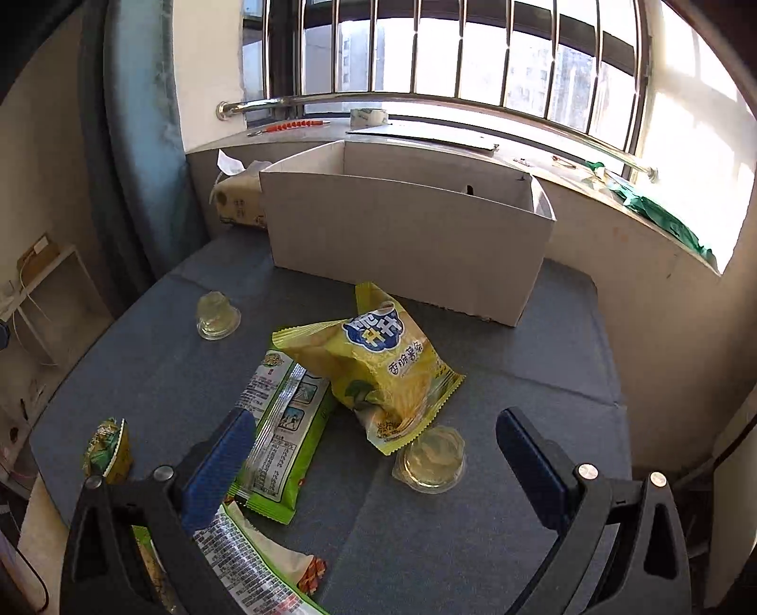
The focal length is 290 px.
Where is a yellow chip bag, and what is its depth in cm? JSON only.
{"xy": [379, 364], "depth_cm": 16.6}
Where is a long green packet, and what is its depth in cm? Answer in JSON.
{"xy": [279, 426], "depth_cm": 17.5}
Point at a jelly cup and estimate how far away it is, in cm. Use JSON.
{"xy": [431, 457], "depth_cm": 16.3}
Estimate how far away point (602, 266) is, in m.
0.349
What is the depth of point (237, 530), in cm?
11.1
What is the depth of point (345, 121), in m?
0.695
